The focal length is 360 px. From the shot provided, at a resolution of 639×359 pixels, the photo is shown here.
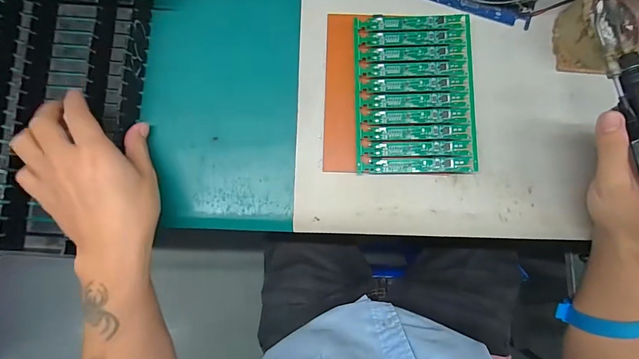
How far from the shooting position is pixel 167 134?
0.38 meters

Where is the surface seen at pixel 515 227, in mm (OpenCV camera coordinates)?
(201, 50, 354)

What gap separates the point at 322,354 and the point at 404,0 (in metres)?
0.40

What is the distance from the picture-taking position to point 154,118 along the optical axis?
0.39 meters

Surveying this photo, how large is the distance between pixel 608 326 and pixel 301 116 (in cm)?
38.1

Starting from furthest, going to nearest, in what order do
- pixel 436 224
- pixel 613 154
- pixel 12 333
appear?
pixel 12 333 → pixel 436 224 → pixel 613 154

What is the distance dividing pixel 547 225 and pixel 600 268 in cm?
6.5

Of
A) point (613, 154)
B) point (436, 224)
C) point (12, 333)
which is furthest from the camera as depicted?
point (12, 333)

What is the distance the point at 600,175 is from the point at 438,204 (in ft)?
0.47

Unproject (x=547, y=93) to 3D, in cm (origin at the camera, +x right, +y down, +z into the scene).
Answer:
(24.4, -9.1, 36.6)

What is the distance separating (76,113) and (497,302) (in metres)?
0.59

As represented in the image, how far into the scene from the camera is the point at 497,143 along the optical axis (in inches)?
14.29

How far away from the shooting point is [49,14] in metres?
0.40

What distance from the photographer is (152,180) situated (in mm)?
345

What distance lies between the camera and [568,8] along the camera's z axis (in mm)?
362

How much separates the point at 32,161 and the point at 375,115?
0.30 meters

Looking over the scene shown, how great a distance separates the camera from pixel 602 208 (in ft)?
1.00

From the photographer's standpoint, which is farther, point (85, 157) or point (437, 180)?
point (437, 180)

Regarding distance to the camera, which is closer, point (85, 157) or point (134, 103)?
point (85, 157)

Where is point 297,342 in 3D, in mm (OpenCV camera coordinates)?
(-26, 204, 454)

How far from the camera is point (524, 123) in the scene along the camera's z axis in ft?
1.20

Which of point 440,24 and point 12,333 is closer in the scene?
point 440,24

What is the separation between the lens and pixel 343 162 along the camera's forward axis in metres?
0.37
